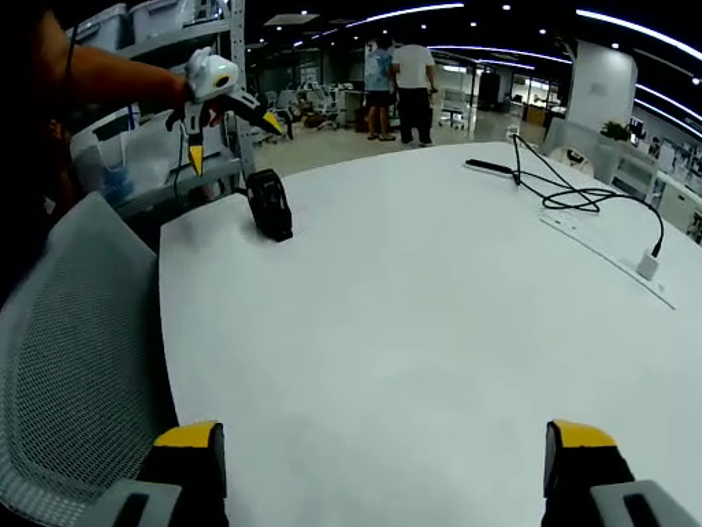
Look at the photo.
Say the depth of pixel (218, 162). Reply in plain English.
96.2 centimeters.
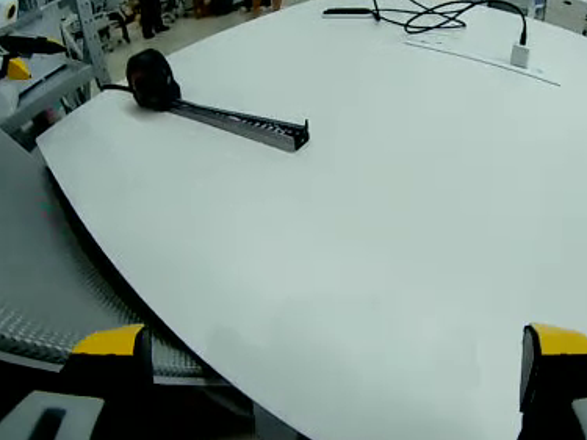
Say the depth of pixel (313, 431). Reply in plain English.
16.2 centimeters.
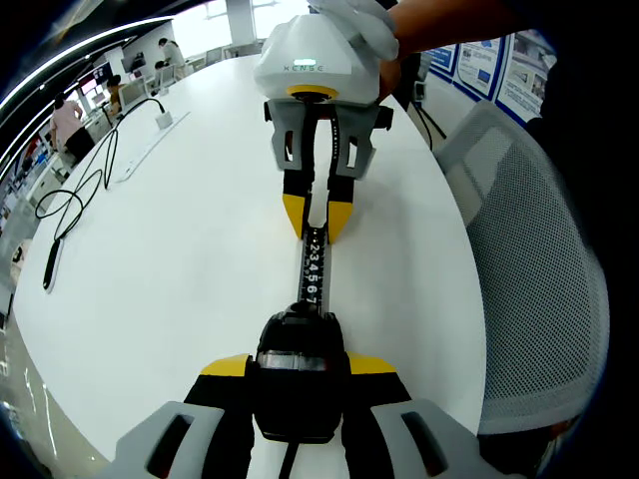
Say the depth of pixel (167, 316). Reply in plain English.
17.4 centimeters.
